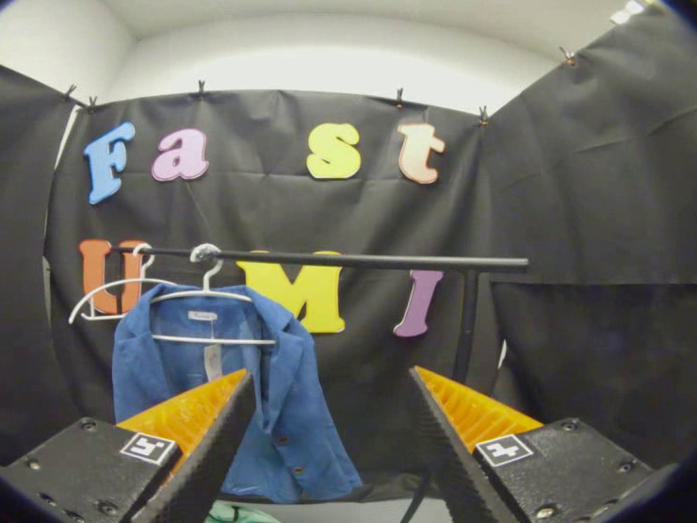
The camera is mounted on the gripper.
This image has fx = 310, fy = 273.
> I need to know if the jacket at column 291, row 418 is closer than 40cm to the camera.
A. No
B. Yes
A. No
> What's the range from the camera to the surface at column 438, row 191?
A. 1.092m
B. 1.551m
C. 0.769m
A. 1.092m
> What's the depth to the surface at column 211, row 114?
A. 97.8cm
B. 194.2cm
A. 97.8cm
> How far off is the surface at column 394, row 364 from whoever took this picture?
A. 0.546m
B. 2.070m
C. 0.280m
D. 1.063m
D. 1.063m
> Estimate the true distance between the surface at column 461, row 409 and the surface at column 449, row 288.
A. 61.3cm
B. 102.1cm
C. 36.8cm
B. 102.1cm
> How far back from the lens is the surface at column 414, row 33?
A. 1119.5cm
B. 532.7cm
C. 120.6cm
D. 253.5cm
C. 120.6cm
